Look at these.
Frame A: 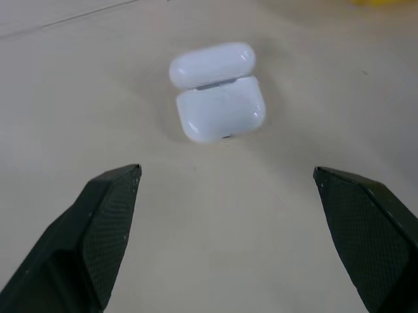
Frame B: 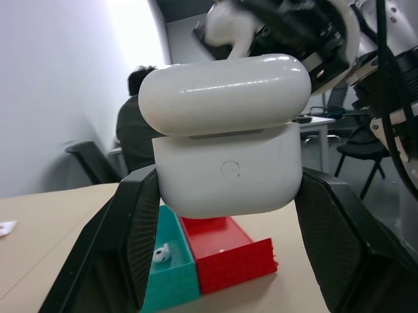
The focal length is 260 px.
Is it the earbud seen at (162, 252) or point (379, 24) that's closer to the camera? point (379, 24)
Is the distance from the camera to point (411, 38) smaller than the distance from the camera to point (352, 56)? no
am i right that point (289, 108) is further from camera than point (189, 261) no
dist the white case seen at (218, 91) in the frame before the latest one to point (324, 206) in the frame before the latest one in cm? about 10.5 centimetres
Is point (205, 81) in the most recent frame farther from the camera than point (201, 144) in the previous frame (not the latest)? no
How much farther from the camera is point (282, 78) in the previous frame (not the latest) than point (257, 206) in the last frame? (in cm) 8.3 centimetres
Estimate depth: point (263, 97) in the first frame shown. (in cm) about 16.8 centimetres
